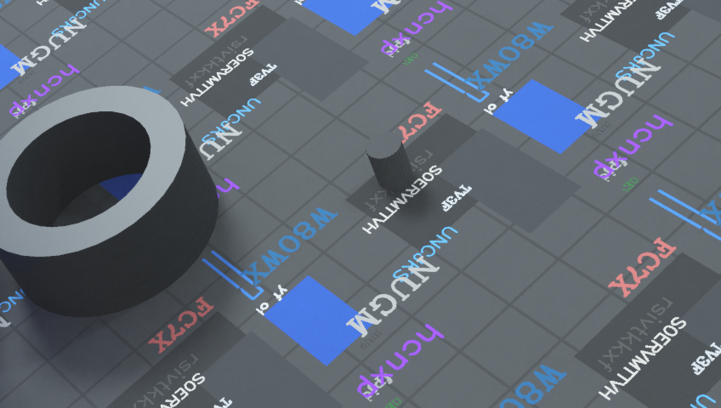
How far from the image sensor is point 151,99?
0.781m

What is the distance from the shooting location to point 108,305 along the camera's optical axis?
29.68 inches

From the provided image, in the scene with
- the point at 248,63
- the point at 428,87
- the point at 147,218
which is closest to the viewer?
the point at 147,218

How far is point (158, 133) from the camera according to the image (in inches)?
30.03

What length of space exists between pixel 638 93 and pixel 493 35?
0.307ft

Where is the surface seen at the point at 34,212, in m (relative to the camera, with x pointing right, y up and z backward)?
(-0.167, -0.004, -0.794)

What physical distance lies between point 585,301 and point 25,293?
0.925 ft

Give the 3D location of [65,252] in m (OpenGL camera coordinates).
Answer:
(-0.138, -0.023, -0.725)

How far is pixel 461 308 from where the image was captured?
70.2 cm

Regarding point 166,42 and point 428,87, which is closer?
point 428,87

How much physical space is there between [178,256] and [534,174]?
0.177m

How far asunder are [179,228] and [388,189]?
0.339 feet

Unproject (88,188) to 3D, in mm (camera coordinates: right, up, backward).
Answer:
(-144, 8, -822)

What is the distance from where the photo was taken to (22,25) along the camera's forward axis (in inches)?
36.80

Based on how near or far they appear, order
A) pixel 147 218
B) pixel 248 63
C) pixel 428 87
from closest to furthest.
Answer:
1. pixel 147 218
2. pixel 428 87
3. pixel 248 63

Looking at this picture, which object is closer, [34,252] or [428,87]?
[34,252]

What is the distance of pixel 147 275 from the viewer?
74.8 centimetres

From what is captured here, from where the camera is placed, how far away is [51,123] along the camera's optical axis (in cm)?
79.0

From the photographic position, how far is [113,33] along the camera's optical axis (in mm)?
905

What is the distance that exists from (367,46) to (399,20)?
2.3 centimetres

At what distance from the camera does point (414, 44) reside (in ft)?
2.714

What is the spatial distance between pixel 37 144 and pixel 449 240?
0.219m
